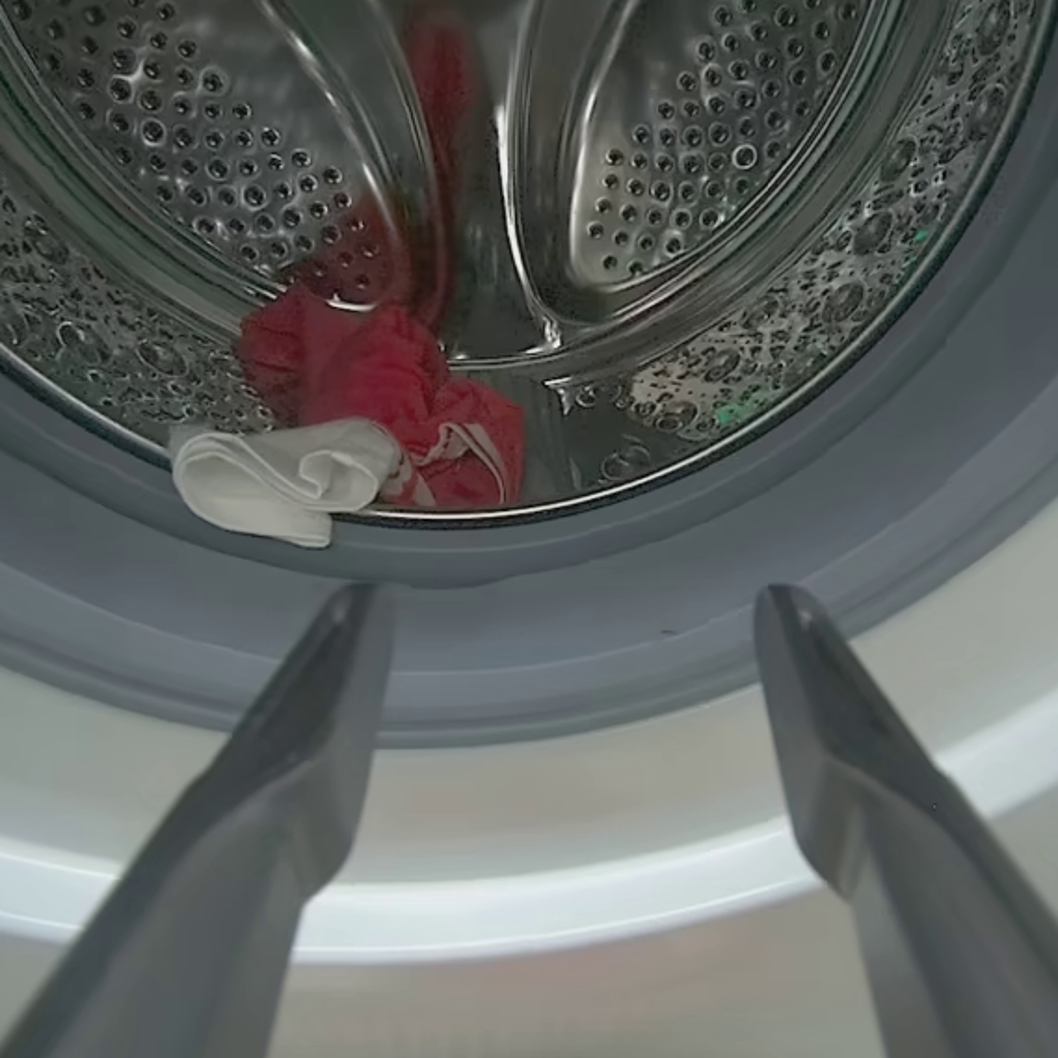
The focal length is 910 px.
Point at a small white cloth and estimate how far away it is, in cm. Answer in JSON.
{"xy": [285, 480], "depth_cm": 24.2}
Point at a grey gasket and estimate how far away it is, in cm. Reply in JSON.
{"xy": [701, 551], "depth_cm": 22.1}
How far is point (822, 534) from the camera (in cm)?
20.2
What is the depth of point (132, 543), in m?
0.207
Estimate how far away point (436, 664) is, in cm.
21.1
